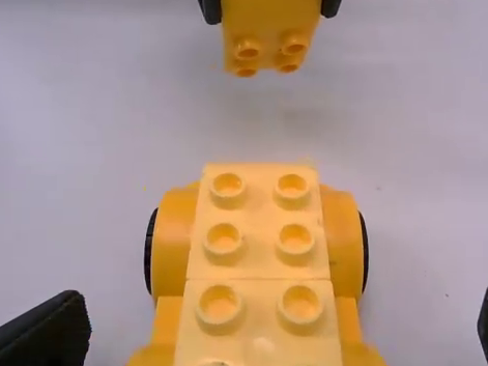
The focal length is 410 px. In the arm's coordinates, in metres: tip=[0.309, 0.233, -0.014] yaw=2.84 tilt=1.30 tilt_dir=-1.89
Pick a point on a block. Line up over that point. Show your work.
Block: pixel (256, 229)
Going straight down, the gripper lands at: (282, 311)
Gap right in the image ~ -0.008 m
Gap up in the image ~ 0.014 m
Image right, in the arm's axes = (cos(yaw), sin(yaw)) = (cos(2.84), sin(2.84)) = (-0.955, 0.297)
Image up, in the arm's axes = (-sin(yaw), cos(yaw)) = (-0.297, -0.955)
Move = gap right * image right + gap up * image up = -0.008 * (-0.955, 0.297) + 0.014 * (-0.297, -0.955) = (0.003, -0.016) m
Target = tip + move = (0.309, 0.233) + (0.003, -0.016) = (0.312, 0.217) m
Distance to move = sqrt(0.003**2 + (-0.016)**2) = 0.016 m
Lined up before moving (within 0.02 m)? 0.016 < 0.02, so yes
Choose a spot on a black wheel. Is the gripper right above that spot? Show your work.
Black wheel: pixel (152, 219)
Going straight down, the gripper lands at: (282, 311)
Gap right in the image ~ -0.036 m
Gap up in the image ~ 0.025 m
Image right, in the arm's axes = (cos(yaw), sin(yaw)) = (cos(2.84), sin(2.84)) = (-0.955, 0.297)
Image up, in the arm's axes = (-sin(yaw), cos(yaw)) = (-0.297, -0.955)
Move = gap right * image right + gap up * image up = -0.036 * (-0.955, 0.297) + 0.025 * (-0.297, -0.955) = (0.027, -0.035) m
Target = tip + move = (0.309, 0.233) + (0.027, -0.035) = (0.336, 0.198) m
Distance to move = sqrt(0.027**2 + (-0.035)**2) = 0.044 m
Lined up (within 0.02 m)? 0.044 >= 0.02, so no
